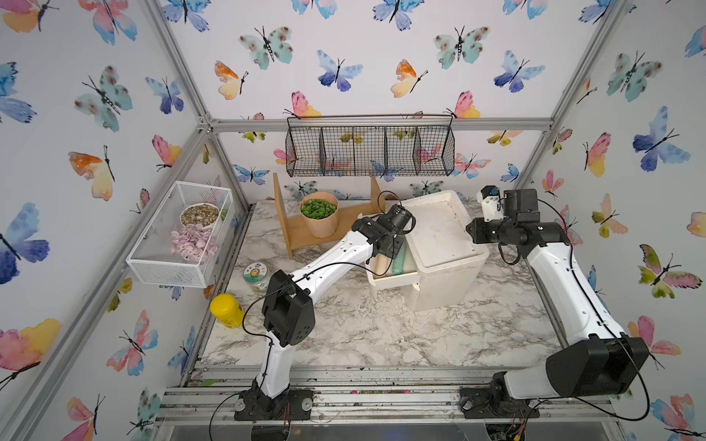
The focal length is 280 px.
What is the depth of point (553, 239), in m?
0.53
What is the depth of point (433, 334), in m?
0.88
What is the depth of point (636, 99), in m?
0.68
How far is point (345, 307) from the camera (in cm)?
93.4
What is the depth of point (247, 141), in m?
1.02
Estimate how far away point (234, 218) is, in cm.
120.2
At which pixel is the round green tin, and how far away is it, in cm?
(255, 272), 92.4 cm
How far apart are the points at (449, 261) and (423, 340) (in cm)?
28.7
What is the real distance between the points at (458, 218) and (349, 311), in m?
0.47
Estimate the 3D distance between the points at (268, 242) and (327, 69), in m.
0.66
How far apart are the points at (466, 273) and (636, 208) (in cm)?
47.7
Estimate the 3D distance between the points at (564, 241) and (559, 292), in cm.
10.6
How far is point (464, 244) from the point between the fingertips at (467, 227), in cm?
5.4
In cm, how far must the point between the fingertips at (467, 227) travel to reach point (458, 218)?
5.7
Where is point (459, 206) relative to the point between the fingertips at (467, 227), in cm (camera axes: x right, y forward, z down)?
-1.0, 4.3, -6.4
